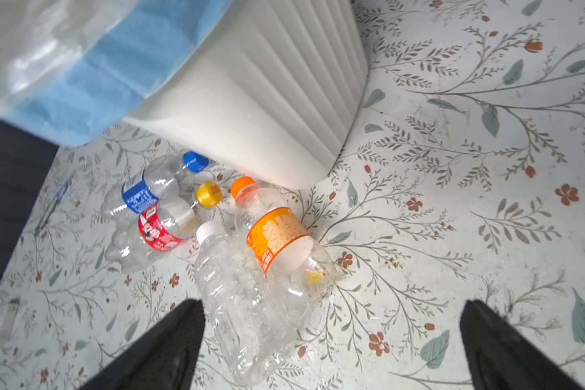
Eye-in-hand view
Copying the photo's arrangement of the orange-labelled bottle located at (279, 238) and the blue-labelled bottle located at (140, 193) onto a shelf, which side would the orange-labelled bottle located at (279, 238) occupy, left or right? -> Right.
Horizontally in the camera view, the space between the red-labelled bottle located at (157, 232) and the orange-labelled bottle located at (279, 238) lies on which side of the orange-labelled bottle located at (279, 238), right or left? -> Left.
If I flick the blue-labelled bottle located at (140, 193) sideways toward whichever left-or-right border of the image is closest, does it go right or left? -> Left.
With columns numbered from the left edge, is the column shift that would bring the red-labelled bottle located at (157, 232) to the centre positive or negative? -> Positive.
